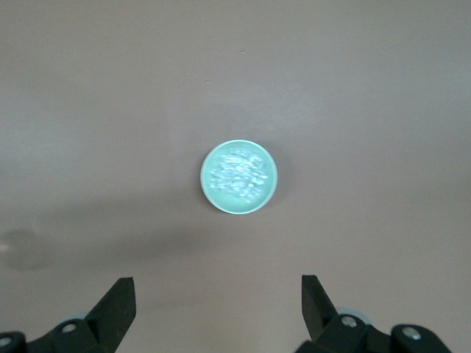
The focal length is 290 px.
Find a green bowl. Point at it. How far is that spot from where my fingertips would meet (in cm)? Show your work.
Where the fingertips would meet: pixel (218, 281), depth ≈ 16.4 cm
Green bowl: pixel (239, 176), depth ≈ 54.3 cm
Forward = object depth - fingertip depth = 54.3 - 16.4 = 37.9 cm
Right of the fingertips ≈ 1.5 cm
Down from the fingertips ≈ -6.1 cm
Total distance = sqrt(forward^2 + right^2 + down^2) = sqrt(37.9^2 + 1.5^2 + (-6.1)^2) = 38.4 cm
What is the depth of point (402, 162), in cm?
58.0
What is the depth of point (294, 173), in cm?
57.0
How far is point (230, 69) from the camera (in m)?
0.542
